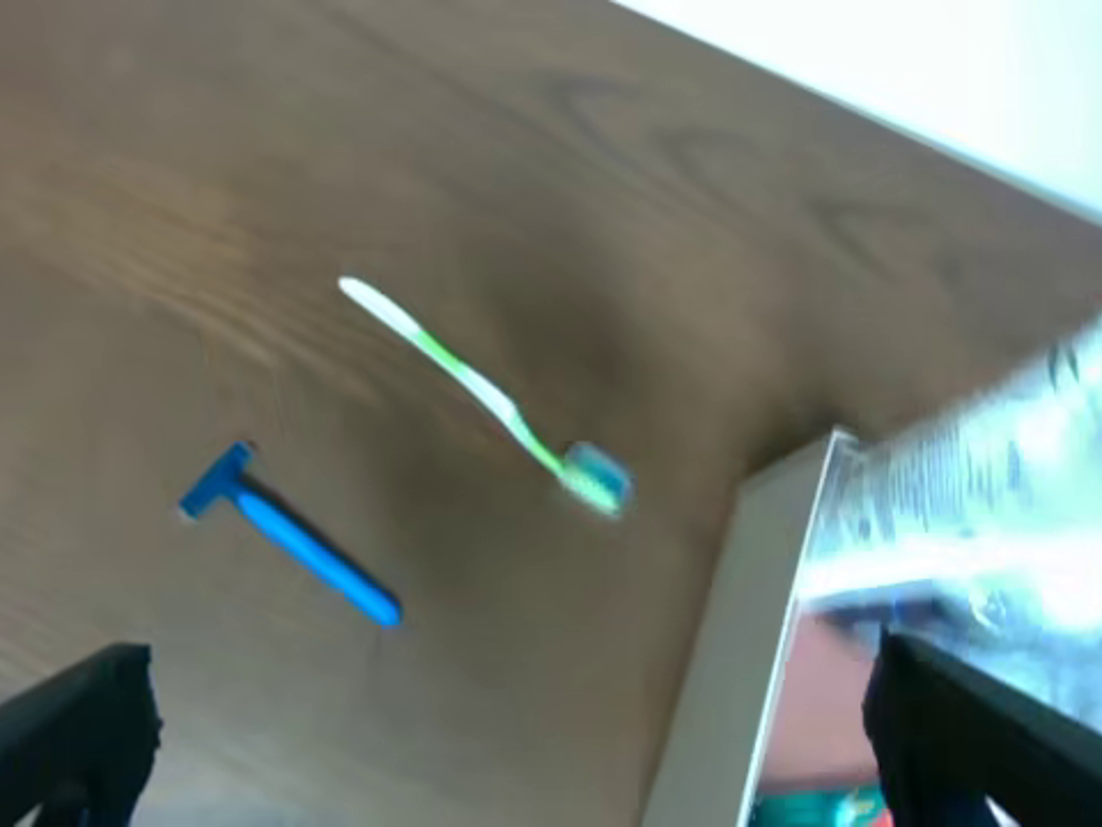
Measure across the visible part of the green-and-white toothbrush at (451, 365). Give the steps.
Real size ~ 19.4 cm
Edge pixels: (340, 279), (626, 502)
Size in the image = sqrt((626 - 340)**2 + (502 - 279)**2) = 363 px
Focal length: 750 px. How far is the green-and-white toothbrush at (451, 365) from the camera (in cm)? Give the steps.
Distance = focal length * real size / size in the image = 750 * 19.4 / 363 = 40.1 cm
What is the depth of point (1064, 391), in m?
0.228
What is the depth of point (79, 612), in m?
0.331
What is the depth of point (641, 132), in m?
0.488
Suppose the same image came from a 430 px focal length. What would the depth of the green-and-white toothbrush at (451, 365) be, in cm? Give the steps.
Distance = focal length * real size / size in the image = 430 * 19.4 / 363 = 23.0 cm
